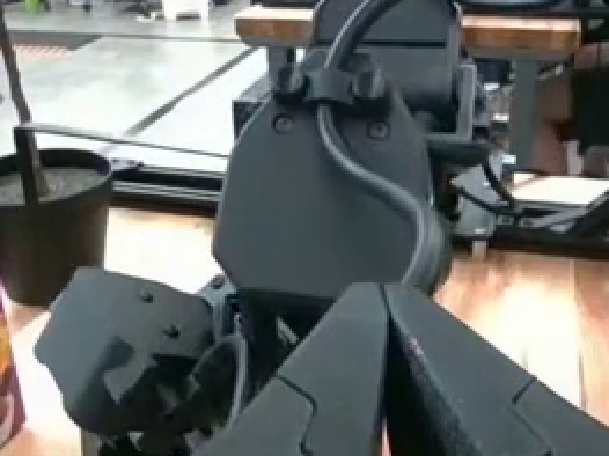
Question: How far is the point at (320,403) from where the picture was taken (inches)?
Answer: 2.7 in

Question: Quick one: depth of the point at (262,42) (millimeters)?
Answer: 1788 mm

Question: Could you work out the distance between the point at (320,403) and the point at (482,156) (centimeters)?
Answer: 22.0 cm

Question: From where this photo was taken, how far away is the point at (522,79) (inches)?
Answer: 64.1 in

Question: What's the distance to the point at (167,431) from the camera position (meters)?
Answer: 0.251 m

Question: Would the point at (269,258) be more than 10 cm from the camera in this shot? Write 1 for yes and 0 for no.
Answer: 1

